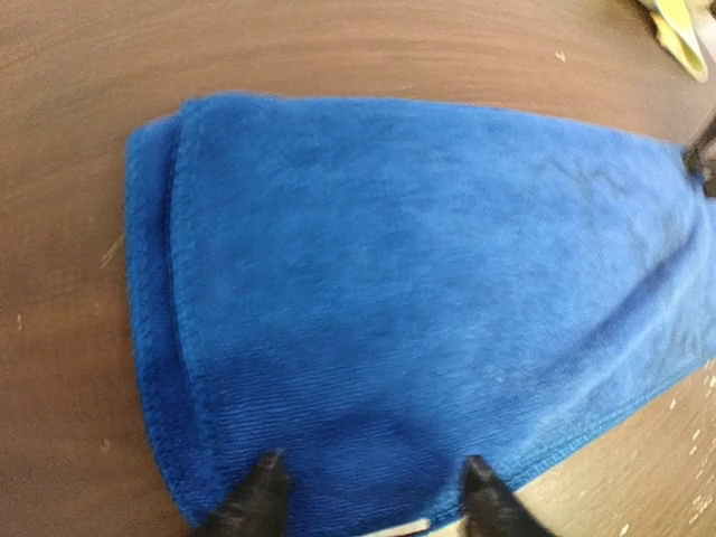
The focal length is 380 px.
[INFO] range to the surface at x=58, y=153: 98 mm
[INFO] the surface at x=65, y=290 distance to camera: 91 mm
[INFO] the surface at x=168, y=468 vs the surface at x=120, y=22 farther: the surface at x=120, y=22
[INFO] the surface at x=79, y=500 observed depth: 79 mm
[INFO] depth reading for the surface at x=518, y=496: 68 mm
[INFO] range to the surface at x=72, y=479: 80 mm
